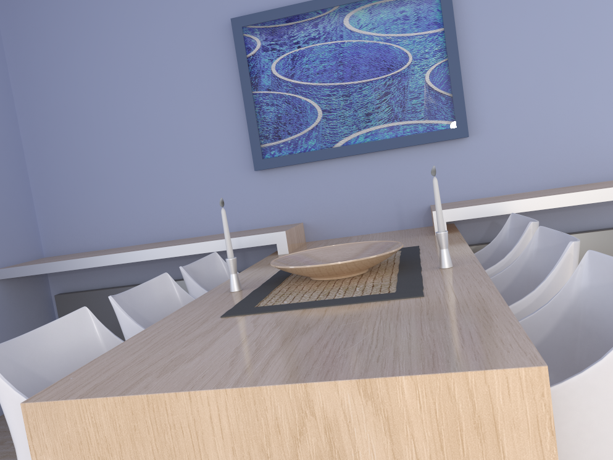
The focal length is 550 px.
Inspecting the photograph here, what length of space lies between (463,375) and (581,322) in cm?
68

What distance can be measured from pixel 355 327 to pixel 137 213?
8.52 ft

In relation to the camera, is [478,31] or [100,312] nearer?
[478,31]

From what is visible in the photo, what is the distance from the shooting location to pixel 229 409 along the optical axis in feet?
3.32

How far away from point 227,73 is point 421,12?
1184 millimetres

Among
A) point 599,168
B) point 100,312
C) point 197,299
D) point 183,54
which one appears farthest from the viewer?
point 100,312

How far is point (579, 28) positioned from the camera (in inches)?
115

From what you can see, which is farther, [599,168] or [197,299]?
[599,168]

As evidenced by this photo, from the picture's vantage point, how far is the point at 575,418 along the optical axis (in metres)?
1.04

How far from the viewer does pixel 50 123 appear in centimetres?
361

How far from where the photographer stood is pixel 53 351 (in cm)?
161

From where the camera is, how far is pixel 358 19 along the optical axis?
3.08 metres

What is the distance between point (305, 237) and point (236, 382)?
2.34m

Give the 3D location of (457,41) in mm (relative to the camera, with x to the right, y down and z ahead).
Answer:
(844, -1050, 3058)

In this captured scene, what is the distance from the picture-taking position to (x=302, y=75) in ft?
10.4

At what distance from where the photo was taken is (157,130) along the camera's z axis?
3.47 meters

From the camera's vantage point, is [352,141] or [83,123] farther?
[83,123]

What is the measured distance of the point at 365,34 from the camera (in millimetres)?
3083

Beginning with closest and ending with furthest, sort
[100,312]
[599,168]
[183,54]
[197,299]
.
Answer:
[197,299]
[599,168]
[183,54]
[100,312]

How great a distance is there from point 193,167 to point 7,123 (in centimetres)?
127

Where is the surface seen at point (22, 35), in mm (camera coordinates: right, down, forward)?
(-1856, -1271, 3579)

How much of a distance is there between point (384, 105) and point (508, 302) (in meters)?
1.47

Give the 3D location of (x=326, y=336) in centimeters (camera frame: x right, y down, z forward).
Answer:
(5, 24, 125)
